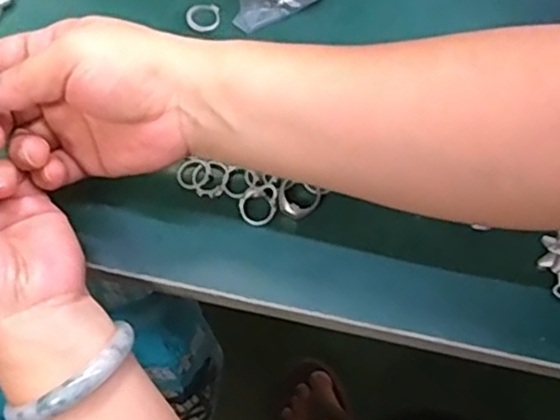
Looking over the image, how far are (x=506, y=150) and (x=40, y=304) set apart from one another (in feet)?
0.707

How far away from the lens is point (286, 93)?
310 millimetres

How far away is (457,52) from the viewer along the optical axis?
0.304 m

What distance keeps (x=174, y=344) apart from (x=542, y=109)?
0.307m

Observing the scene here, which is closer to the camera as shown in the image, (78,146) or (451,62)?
(451,62)

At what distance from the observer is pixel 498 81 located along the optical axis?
29.1cm

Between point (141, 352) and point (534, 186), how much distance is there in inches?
11.89

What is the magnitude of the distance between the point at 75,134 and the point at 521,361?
259mm

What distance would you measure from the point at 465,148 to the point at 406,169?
1.08 inches

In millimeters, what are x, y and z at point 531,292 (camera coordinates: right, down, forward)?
(135, 44, 361)

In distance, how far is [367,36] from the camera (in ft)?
1.480

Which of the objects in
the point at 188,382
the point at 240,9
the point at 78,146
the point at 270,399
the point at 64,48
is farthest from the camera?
the point at 270,399

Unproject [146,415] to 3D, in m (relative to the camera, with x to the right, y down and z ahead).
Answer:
(-0.062, 0.095, 0.300)

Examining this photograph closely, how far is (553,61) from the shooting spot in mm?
286

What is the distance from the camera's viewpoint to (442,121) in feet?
0.972

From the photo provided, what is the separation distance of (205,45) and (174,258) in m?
0.120

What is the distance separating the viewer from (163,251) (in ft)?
1.221

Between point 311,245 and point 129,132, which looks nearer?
point 129,132

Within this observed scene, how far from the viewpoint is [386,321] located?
1.201ft

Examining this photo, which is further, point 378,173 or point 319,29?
point 319,29

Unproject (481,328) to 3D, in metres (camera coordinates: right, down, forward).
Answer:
(0.108, 0.064, 0.357)

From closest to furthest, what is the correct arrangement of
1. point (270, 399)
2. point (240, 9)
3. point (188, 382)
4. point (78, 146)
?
point (78, 146)
point (240, 9)
point (188, 382)
point (270, 399)

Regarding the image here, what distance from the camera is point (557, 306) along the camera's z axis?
357 millimetres
